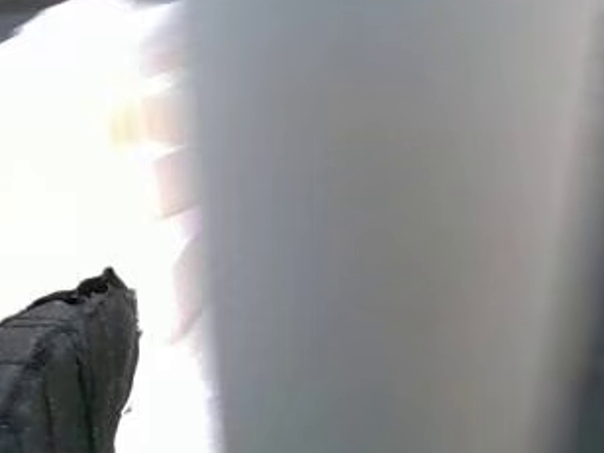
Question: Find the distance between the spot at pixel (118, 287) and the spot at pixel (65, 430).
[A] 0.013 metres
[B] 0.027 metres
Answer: B

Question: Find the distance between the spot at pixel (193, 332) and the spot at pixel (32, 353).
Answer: 0.016 metres.

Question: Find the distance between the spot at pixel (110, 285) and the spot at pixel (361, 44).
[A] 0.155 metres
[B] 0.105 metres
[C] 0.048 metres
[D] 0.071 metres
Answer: C

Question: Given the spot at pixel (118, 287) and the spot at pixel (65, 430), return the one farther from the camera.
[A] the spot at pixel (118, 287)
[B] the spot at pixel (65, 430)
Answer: A

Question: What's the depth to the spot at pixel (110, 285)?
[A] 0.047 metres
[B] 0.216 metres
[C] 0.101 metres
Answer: C

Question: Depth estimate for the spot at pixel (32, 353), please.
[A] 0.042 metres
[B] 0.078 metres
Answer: B

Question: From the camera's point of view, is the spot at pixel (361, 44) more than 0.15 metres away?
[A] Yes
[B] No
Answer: B

